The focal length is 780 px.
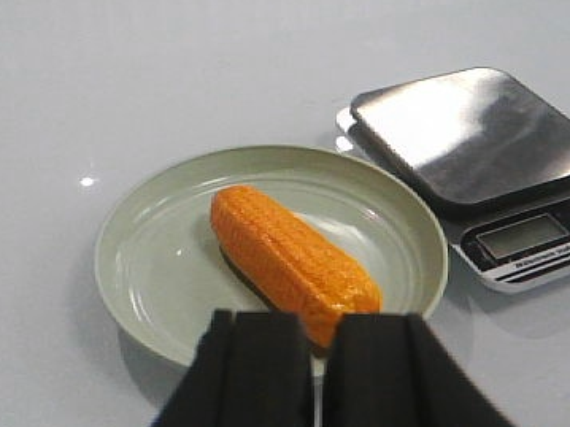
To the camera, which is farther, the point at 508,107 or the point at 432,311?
the point at 508,107

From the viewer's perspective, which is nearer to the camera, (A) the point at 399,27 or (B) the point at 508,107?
(B) the point at 508,107

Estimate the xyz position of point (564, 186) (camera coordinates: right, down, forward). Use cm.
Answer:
(17.8, -1.7, 48.9)

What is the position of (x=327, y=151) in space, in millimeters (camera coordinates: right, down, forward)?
(28, -41, 510)

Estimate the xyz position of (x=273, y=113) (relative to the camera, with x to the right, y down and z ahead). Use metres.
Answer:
(-0.009, -0.078, 0.605)

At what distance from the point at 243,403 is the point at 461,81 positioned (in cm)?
51.5

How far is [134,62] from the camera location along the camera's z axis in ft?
2.182

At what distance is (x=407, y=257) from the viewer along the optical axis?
456 millimetres

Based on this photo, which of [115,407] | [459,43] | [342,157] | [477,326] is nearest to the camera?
[115,407]

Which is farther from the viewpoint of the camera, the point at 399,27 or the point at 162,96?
the point at 399,27

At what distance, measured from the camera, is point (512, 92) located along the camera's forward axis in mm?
562

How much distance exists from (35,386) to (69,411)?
0.025m

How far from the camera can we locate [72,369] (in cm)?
40.7

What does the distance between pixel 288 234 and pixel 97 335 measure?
115 millimetres

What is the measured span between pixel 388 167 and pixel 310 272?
0.134m

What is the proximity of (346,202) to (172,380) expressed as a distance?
0.167m

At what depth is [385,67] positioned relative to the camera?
0.668 m

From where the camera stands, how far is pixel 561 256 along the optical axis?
44.6 centimetres

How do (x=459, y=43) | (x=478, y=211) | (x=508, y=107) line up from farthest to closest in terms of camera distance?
1. (x=459, y=43)
2. (x=508, y=107)
3. (x=478, y=211)

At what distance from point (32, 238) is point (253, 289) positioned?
0.146 m

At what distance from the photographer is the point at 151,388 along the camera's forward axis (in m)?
0.396

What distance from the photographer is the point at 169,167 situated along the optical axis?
494 millimetres

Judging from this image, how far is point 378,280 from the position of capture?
1.471 ft
